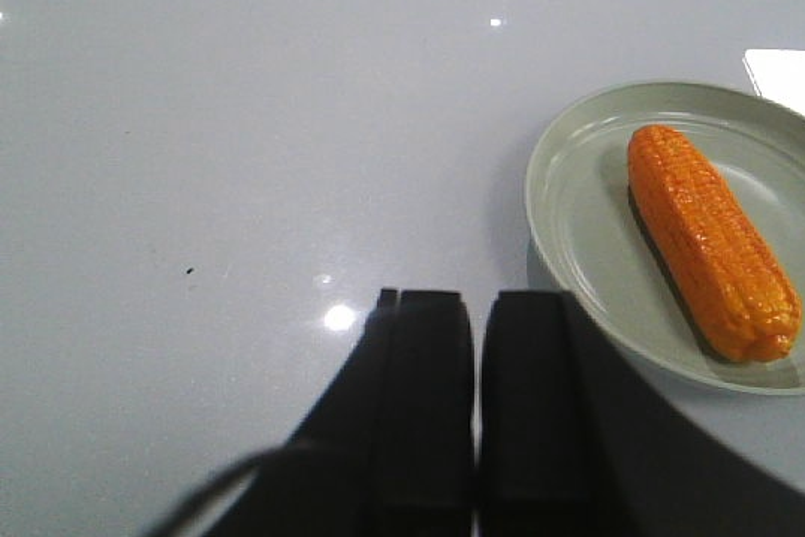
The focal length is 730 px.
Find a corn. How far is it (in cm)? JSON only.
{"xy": [742, 301], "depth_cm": 31.5}
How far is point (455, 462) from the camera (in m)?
0.08
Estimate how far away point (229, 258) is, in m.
0.36
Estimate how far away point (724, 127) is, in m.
0.44
